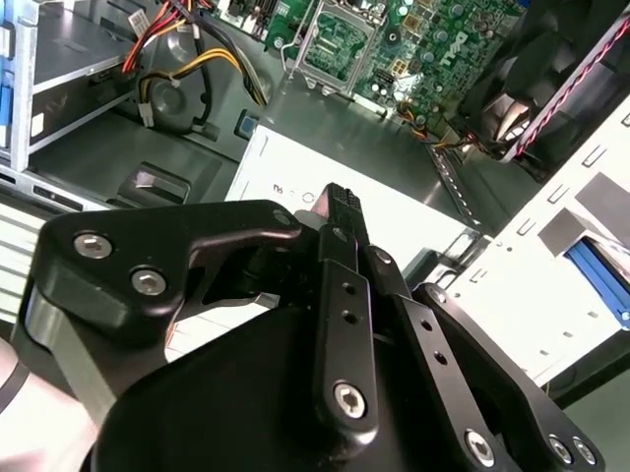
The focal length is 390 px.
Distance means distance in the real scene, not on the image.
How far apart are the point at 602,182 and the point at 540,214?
0.638 ft

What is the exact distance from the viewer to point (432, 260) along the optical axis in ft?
0.754

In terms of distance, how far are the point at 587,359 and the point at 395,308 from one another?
2.019m

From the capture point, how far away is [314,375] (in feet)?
0.217

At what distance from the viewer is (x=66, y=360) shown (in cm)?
7.2

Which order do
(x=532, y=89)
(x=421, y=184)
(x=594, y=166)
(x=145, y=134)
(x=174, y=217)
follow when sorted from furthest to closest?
1. (x=145, y=134)
2. (x=421, y=184)
3. (x=532, y=89)
4. (x=594, y=166)
5. (x=174, y=217)

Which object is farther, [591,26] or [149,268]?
[591,26]

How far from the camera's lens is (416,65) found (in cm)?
29.9

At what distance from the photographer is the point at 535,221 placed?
19.9 centimetres

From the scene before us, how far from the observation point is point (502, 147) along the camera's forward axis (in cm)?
20.2

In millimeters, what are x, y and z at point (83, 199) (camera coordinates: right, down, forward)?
(-127, -19, 213)

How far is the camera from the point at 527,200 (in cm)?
19.7

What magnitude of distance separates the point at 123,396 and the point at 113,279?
0.021 m

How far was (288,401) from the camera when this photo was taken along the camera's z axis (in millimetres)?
68

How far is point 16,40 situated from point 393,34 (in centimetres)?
23.5

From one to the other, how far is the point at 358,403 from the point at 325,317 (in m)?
0.020

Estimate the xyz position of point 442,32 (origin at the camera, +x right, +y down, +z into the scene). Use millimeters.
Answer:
(94, -148, 283)

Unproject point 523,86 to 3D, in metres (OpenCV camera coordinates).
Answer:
(0.115, -0.081, 0.211)

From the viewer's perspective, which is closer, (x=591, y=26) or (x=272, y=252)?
(x=272, y=252)

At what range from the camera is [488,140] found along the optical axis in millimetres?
237

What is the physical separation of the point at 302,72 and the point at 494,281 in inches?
12.57

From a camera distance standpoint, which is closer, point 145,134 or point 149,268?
point 149,268

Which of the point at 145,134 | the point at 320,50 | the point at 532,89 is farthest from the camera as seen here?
the point at 145,134
